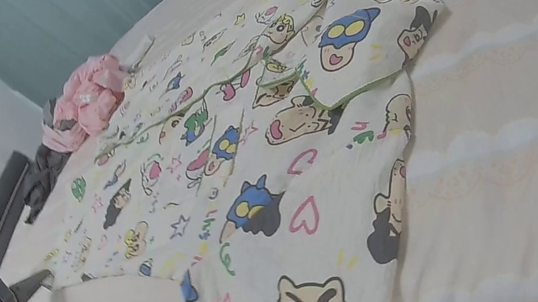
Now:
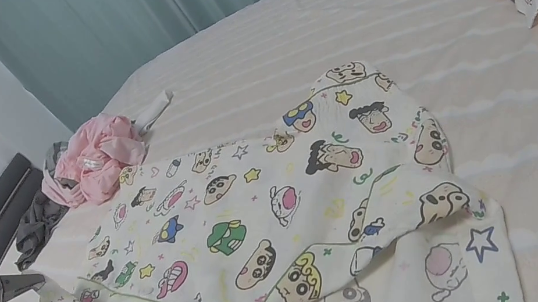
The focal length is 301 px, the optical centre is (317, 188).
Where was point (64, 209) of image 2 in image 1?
[65, 156]
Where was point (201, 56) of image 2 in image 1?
[177, 5]
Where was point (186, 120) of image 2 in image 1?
[169, 44]
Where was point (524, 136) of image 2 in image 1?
out of view
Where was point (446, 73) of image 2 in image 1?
out of view
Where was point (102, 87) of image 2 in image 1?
hidden
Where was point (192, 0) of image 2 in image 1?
out of view
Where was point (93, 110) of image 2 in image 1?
hidden
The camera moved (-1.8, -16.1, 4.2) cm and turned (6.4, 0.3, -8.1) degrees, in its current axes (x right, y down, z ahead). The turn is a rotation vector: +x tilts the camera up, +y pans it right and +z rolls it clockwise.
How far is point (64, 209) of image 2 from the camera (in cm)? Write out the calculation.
Same point in image 1: (65, 156)
Lens distortion: too large to triangulate
Depth ≈ 65.4 cm
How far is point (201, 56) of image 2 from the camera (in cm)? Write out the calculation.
Same point in image 1: (177, 5)
Lens distortion: too large to triangulate
Depth ≈ 93.0 cm
